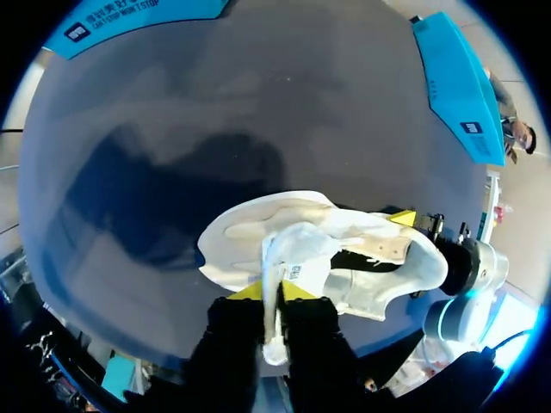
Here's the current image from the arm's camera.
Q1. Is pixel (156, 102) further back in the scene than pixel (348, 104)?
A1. no

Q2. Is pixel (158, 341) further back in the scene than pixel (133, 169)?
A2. yes

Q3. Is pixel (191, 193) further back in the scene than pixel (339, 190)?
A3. no

